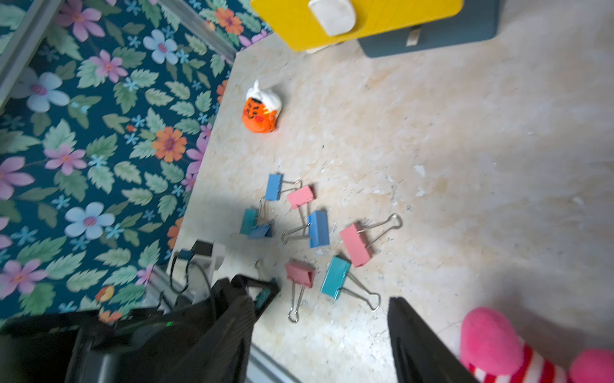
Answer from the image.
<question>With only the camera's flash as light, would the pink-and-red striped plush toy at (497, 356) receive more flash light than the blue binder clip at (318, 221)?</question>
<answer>yes</answer>
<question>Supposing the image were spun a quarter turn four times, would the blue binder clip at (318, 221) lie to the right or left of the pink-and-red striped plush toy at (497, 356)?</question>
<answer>left</answer>
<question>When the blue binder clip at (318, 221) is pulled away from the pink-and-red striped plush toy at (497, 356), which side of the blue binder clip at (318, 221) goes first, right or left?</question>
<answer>left</answer>
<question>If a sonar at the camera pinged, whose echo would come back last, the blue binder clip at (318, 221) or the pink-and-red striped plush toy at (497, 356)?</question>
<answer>the blue binder clip</answer>
